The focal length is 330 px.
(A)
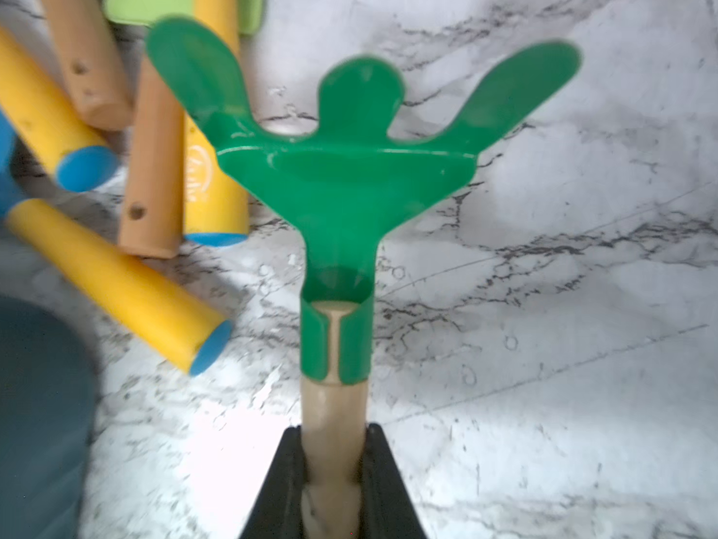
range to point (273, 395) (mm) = 145
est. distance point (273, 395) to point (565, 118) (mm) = 171
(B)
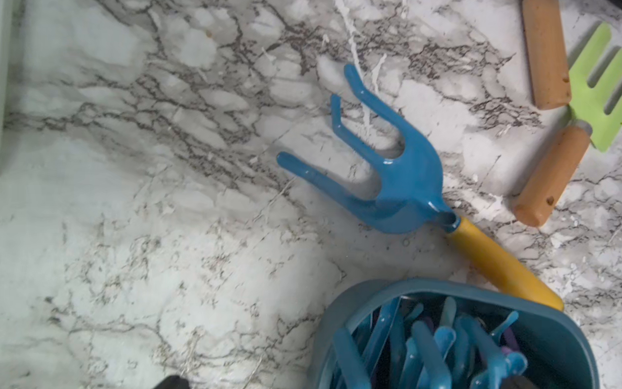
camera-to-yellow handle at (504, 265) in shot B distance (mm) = 207
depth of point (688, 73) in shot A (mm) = 150
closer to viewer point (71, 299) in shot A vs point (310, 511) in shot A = point (310, 511) in shot A
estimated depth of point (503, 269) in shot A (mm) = 148
